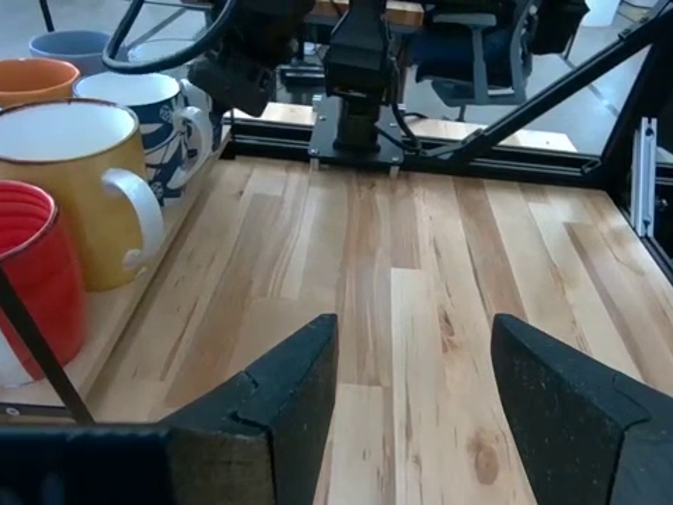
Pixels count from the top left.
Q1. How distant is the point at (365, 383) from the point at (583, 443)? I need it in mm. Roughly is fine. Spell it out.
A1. Three hundred five millimetres.

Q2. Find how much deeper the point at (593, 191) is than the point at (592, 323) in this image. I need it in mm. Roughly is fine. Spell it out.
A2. One hundred ninety-four millimetres.

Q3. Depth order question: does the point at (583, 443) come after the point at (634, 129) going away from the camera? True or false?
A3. False.

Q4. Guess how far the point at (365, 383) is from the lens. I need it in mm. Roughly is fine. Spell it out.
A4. Three hundred sixty-two millimetres.

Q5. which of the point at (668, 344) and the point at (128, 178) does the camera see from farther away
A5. The point at (668, 344).

